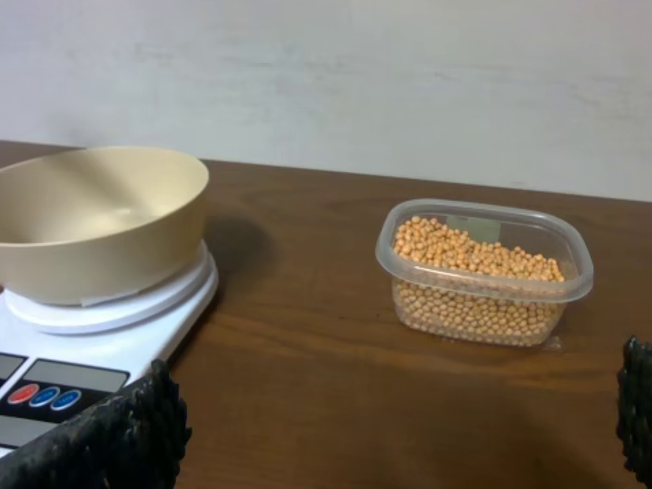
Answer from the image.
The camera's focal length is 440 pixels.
- Find the left/right offset of the small white digital scale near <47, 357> relative to the tips of the gripper. I need it in millimetres. Format: JSON Positive means right.
- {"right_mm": -223}
- The bowl near <81, 220> sideways from the fingers: how far, in millimetres? Format: JSON Count right as positive.
- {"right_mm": -267}
- what's the forward distance to the bowl near <81, 220> from the fingertips along the gripper's pointing direction
I need it in millimetres. Format: JSON
- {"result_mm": 279}
- If the gripper moves 73 millimetres in the direction it points, is it still short of the small white digital scale, or not? Format: JSON
- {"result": true}
